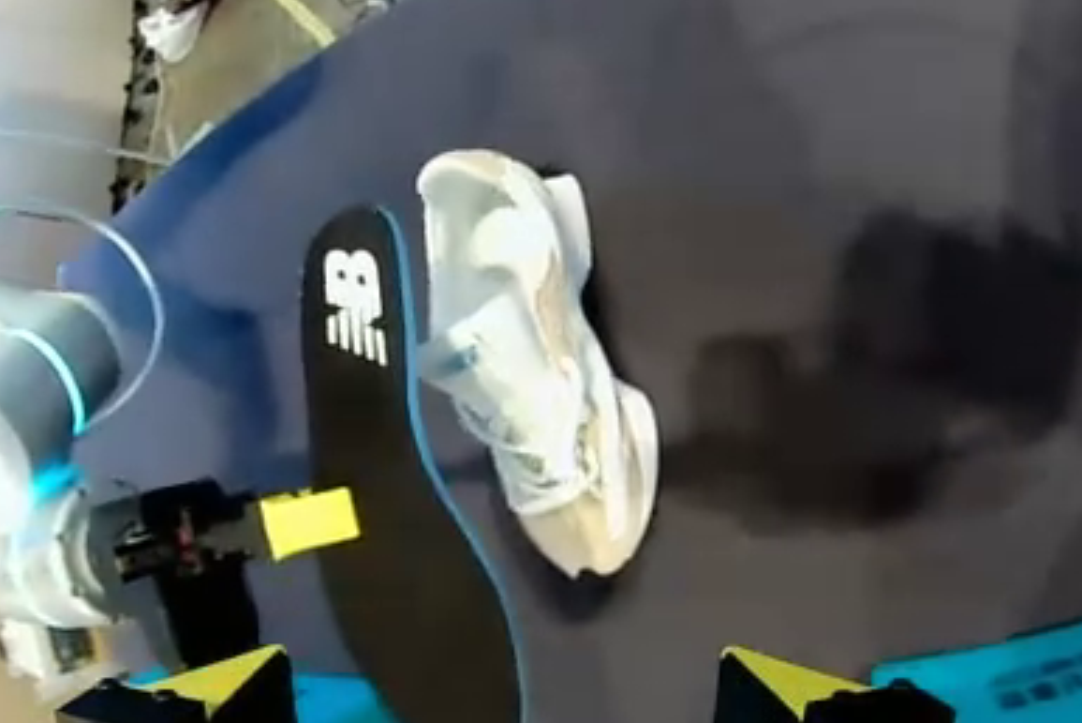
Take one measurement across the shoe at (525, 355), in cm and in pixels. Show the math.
Real size ≈ 27.1 cm
Opposite edges: (458, 151), (597, 574)
Size in pixels = √((597 - 458)² + (574 - 151)²) = 445 px
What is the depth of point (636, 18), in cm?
37.4
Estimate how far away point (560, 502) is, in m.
0.351
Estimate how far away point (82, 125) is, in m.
1.728
